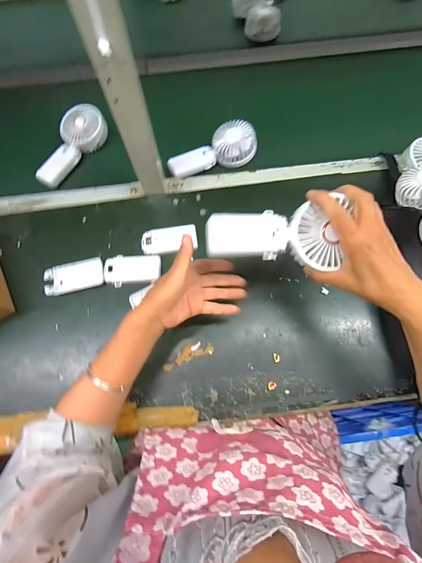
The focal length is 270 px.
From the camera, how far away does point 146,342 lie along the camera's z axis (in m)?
0.33

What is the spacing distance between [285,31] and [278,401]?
3.633 ft

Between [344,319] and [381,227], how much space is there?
18.8 cm

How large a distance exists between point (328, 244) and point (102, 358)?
0.975 ft

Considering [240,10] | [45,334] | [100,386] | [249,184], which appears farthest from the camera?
[240,10]

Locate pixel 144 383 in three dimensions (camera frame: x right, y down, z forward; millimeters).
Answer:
(-100, 154, 406)

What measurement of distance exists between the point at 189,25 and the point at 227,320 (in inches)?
40.07

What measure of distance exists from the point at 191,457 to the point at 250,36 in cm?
93.2

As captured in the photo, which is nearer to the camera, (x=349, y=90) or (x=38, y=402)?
(x=38, y=402)

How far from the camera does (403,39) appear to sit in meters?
0.88

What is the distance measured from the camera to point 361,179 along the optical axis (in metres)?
0.51

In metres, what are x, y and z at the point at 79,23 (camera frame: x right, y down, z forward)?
(-0.133, -0.262, 0.272)

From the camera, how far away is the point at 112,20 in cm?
28.6

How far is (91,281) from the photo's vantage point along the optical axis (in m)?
0.45

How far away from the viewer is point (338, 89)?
40.53 inches

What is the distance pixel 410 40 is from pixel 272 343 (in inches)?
45.15

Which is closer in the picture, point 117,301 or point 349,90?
point 117,301

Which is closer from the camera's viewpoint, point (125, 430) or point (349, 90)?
point (125, 430)

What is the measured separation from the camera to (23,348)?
425 mm

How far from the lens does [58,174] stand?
21.63 inches

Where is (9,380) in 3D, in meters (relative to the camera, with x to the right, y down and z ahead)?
(-0.309, 0.152, 0.411)

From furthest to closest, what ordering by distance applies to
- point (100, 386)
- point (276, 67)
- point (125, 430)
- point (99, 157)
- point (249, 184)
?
point (276, 67), point (99, 157), point (249, 184), point (125, 430), point (100, 386)

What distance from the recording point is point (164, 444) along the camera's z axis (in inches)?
11.75
